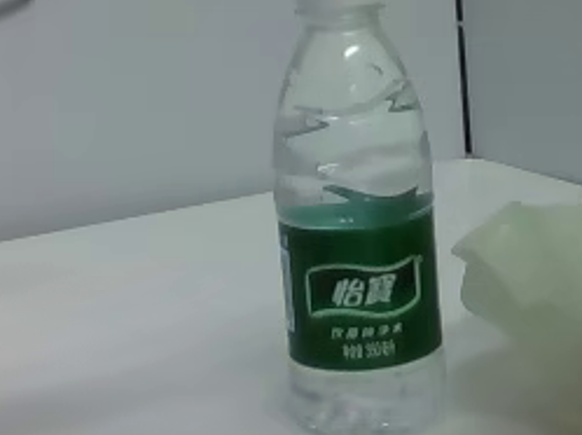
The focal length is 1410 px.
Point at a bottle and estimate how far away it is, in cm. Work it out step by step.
Pixel: (354, 197)
Endpoints: (276, 202), (430, 193)
Span in pixels = sqrt((430 - 276)^2 + (202 - 193)^2) = 154 px
Real span: about 5.8 cm
Depth = focal length * real span / span in pixels = 1410 * 5.8 / 154 = 53.1 cm
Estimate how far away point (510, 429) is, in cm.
53.5
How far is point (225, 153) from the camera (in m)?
0.96
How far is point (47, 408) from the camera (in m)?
0.59
